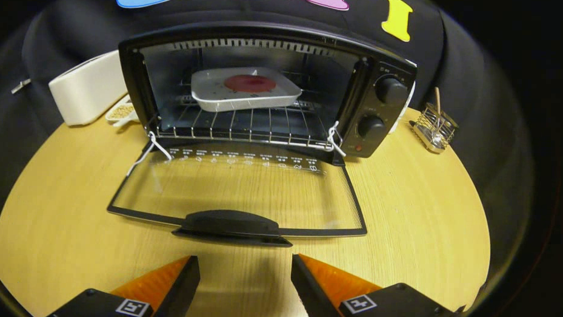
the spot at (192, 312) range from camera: 11.9 cm.
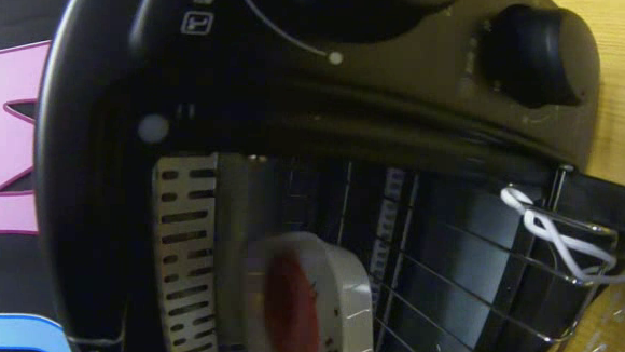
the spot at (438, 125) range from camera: 8.0 cm.
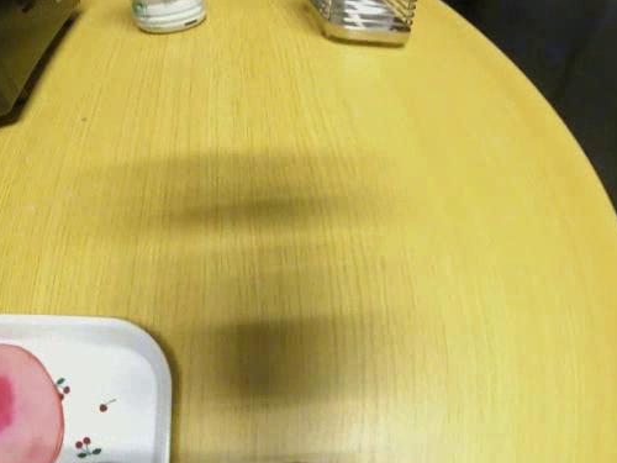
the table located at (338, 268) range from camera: 20.0 cm.
